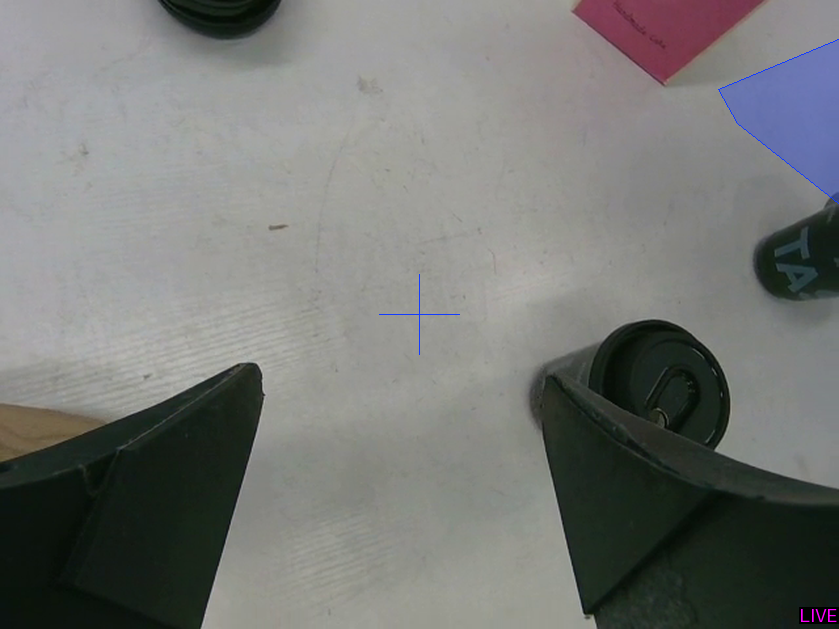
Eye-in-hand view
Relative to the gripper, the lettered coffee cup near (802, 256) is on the right.
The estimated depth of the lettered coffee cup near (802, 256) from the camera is 41.3 centimeters.
